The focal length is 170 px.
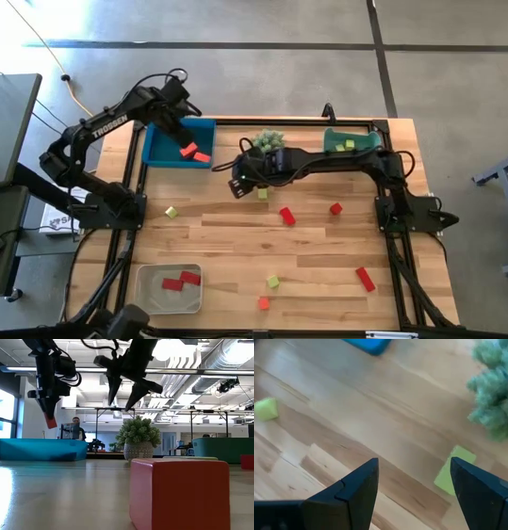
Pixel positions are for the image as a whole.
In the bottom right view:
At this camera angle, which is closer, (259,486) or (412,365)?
(412,365)

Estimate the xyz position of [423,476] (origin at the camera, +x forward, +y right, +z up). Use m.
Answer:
(0.240, 0.061, -0.060)

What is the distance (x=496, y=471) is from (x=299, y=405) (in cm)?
32.5

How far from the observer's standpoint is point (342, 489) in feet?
0.224

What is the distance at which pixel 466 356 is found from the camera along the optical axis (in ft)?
0.798

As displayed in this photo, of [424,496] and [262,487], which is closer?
[424,496]

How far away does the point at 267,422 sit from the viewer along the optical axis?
1.078 ft

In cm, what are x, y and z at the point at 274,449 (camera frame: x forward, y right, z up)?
(31.6, -18.1, -2.6)

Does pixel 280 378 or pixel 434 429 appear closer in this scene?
pixel 434 429

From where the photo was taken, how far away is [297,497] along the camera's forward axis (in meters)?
0.292

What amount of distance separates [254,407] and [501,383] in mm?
363

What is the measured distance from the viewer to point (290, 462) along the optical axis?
0.998 ft

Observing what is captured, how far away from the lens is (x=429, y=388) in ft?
0.832

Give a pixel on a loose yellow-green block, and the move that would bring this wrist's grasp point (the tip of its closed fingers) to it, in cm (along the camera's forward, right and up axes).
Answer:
(444, 478), offset (11.1, 6.1, -3.9)

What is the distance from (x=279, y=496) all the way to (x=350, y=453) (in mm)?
143

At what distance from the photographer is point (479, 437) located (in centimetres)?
22.5

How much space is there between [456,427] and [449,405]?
0.112 feet

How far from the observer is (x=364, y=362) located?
0.290 metres
